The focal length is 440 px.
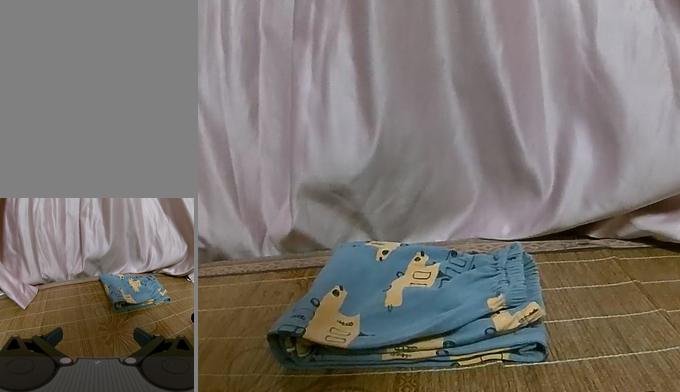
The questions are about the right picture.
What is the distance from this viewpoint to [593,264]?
0.459 metres

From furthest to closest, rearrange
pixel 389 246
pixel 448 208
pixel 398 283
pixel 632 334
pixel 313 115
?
pixel 448 208
pixel 313 115
pixel 389 246
pixel 398 283
pixel 632 334

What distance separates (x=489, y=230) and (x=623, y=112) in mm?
220

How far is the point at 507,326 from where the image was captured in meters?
0.304

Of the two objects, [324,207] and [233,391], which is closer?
[233,391]

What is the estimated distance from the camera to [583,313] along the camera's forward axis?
0.356m

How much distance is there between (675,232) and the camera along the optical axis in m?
0.463

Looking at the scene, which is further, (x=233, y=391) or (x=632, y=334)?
(x=632, y=334)

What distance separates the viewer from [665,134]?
0.445 meters

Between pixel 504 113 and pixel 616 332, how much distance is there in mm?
284

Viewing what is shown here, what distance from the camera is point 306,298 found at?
0.340 m

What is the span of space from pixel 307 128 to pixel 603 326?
386 millimetres

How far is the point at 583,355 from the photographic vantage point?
0.293 m

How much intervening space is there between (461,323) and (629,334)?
0.138 meters

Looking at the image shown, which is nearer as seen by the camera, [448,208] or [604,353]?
[604,353]

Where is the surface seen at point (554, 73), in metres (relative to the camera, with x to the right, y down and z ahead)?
(0.131, -0.149, 0.492)

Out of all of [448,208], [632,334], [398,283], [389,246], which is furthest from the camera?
[448,208]

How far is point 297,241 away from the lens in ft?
1.774

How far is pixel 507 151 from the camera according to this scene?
0.520 meters

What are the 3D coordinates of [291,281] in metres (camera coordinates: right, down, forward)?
(-0.172, 0.091, 0.476)

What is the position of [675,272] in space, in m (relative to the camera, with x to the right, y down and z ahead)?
(0.258, 0.076, 0.424)

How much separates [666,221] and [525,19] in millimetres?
293

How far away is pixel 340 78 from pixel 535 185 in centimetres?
26.3
